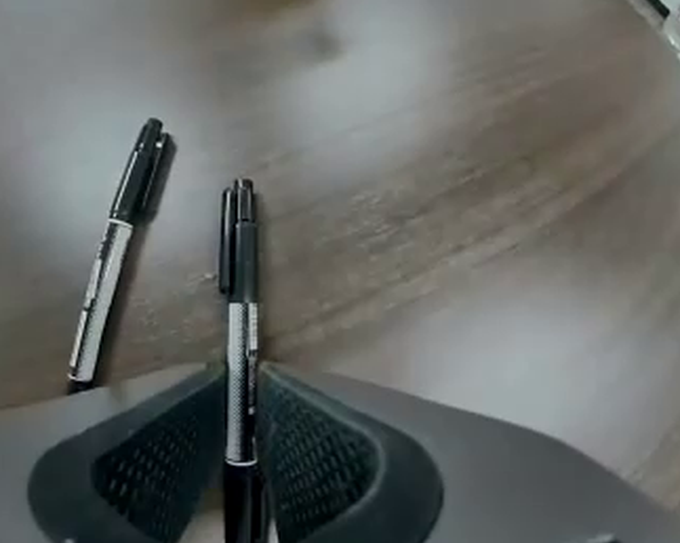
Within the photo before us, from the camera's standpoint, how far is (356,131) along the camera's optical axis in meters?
0.14

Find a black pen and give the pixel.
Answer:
(236, 373)

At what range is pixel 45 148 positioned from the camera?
110 mm

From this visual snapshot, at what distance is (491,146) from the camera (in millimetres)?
146

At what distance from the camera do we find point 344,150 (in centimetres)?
13.4

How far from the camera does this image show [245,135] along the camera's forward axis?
0.13m

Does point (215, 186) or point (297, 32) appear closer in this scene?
point (215, 186)

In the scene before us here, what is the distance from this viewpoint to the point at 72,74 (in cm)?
12.1

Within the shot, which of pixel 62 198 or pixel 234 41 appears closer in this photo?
pixel 62 198

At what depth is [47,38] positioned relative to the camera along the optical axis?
0.12 metres

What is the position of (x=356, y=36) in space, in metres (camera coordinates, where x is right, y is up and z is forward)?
(0.016, 0.125, 0.148)

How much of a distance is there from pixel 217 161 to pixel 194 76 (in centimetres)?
5.6

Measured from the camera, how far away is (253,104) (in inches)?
5.22

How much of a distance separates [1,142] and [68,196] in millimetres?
81

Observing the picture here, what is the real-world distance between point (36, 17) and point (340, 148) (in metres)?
0.27

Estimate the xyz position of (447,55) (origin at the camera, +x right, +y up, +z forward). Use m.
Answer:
(0.065, 0.113, 0.153)

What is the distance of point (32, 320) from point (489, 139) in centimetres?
23.0
